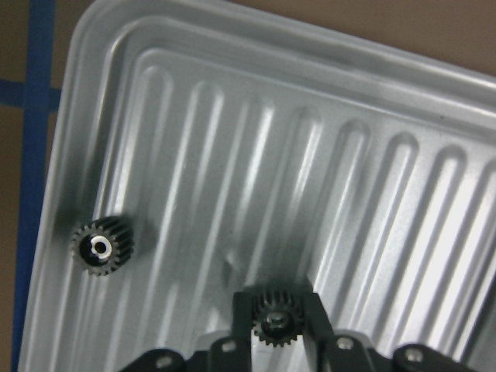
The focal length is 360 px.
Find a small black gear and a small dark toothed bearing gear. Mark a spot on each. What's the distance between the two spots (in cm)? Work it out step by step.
Small black gear: pixel (277, 311), depth: about 14.1 cm
Small dark toothed bearing gear: pixel (102, 242), depth: about 14.3 cm
Gap in the image plane: about 7.4 cm
Depth gap = 14.3 - 14.1 = 0.2 cm
Distance = sqrt(gap in the image plane^2 + depth gap^2) = sqrt(7.4^2 + 0.2^2) = 7.4 cm
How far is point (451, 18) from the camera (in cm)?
13.6
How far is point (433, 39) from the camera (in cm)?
13.8
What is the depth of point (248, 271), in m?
0.154
